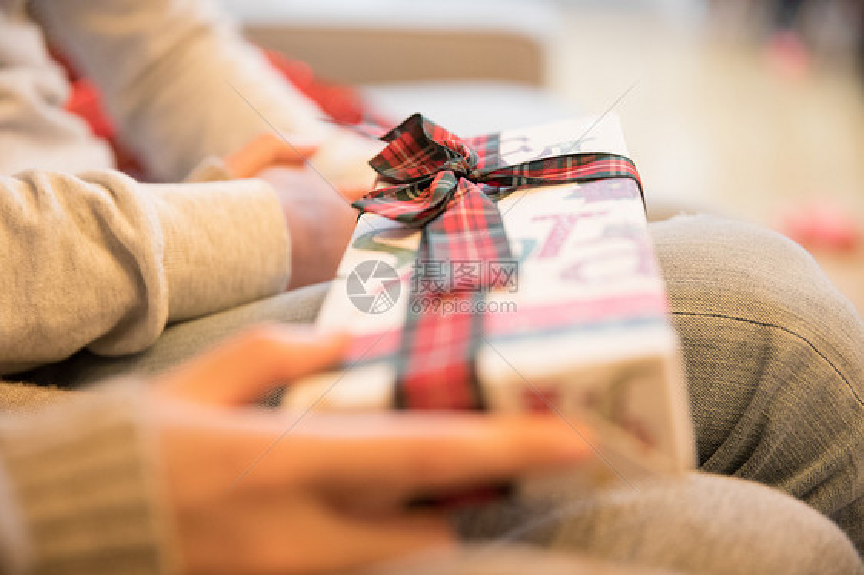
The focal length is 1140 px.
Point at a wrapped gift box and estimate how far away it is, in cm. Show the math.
Position in the image: (534, 315)
Edge pixels: (340, 269), (678, 349)
Span in pixels = √((678 - 340)² + (349 - 269)²) = 347 px
Physical span ≈ 15.0 cm
Distance from the camera = focal length × physical span / span in pixels = 1140 × 15.0 / 347 = 49.3 cm
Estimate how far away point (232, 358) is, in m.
0.475
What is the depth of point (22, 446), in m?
0.456
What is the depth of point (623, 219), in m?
0.554
